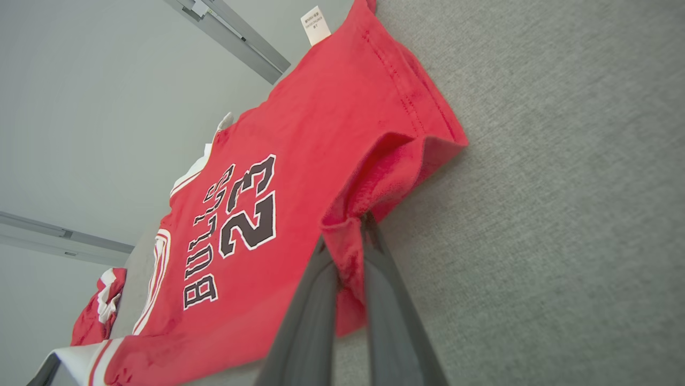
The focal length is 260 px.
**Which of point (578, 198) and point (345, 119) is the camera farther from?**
Point (345, 119)

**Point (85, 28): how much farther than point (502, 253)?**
41.4 centimetres

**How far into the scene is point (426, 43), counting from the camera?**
18.4 centimetres

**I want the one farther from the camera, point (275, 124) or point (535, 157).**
Point (275, 124)

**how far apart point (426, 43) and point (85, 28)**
72.7 centimetres

